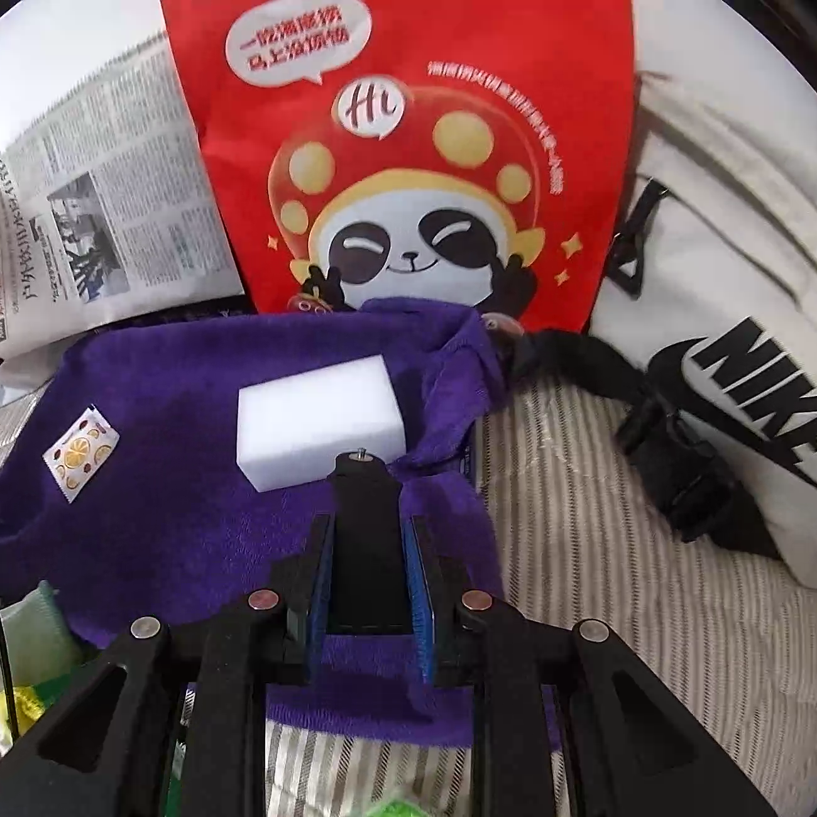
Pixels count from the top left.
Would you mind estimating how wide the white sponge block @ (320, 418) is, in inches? ~2.1 in
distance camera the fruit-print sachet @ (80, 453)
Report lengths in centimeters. ~22.8 cm
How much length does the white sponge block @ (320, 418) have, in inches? ~3.2 in
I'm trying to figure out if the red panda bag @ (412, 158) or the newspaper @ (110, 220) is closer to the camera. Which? The red panda bag
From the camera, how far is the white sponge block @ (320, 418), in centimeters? ~18.2 cm
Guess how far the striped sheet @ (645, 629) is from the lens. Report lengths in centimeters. ~13.1 cm
